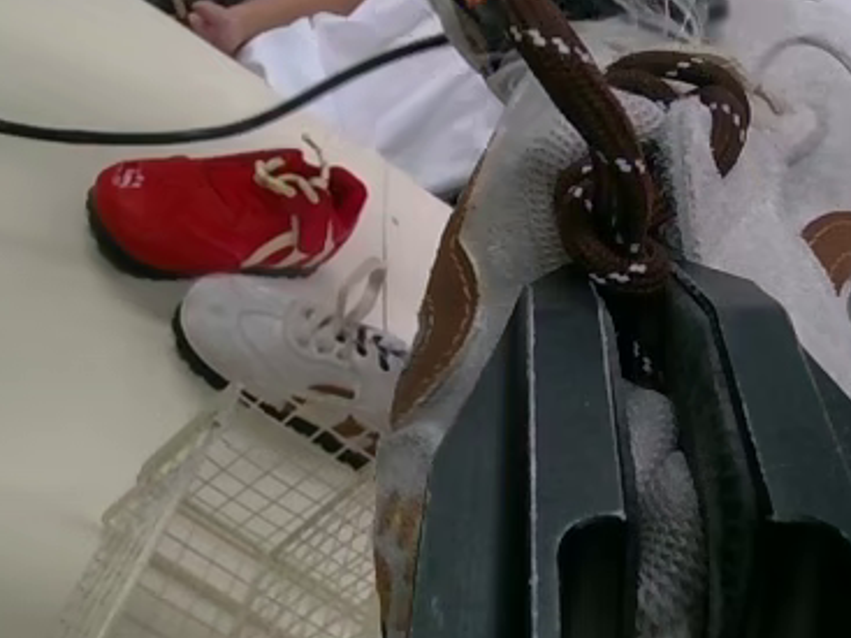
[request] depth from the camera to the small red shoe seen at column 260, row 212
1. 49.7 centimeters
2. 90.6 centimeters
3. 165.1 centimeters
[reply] 1
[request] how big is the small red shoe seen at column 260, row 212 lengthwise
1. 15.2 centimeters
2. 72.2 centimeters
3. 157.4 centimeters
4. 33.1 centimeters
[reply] 1
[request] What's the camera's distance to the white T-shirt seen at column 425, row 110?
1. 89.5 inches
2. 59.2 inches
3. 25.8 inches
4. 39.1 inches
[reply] 4
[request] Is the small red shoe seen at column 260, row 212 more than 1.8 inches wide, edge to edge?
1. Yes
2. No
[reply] 1
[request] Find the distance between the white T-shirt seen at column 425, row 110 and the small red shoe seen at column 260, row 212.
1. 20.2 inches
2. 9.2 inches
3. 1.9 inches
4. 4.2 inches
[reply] 1
